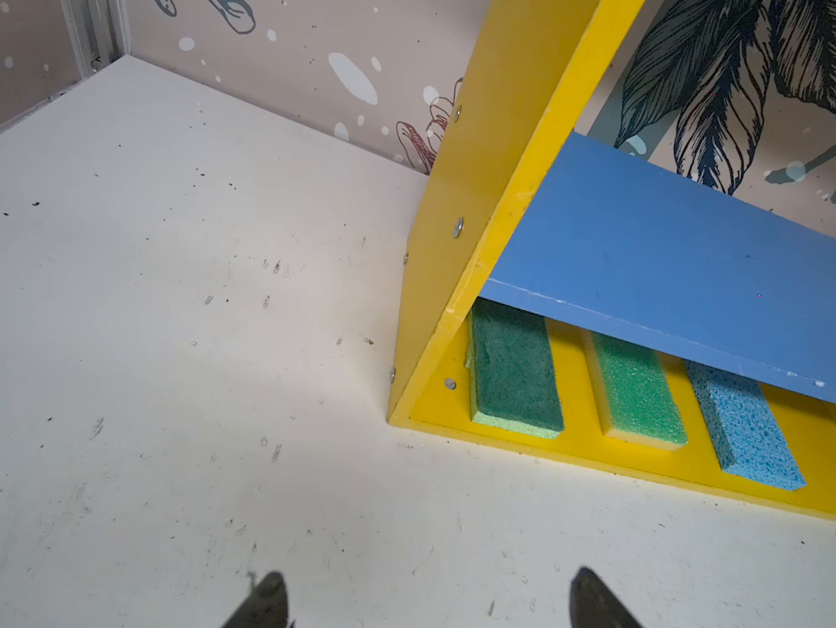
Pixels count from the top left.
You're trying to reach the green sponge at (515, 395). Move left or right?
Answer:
Right.
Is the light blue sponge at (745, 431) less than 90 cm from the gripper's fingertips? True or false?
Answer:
True.
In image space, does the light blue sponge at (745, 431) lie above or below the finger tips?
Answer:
Above.
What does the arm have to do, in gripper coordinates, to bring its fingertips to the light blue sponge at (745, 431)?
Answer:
Right: 28.6 cm / down: 14.7 cm / forward: 24.3 cm.
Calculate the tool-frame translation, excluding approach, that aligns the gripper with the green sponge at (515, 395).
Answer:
Right: 6.5 cm / down: 8.4 cm.
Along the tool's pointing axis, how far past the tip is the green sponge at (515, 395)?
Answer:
20.2 cm.
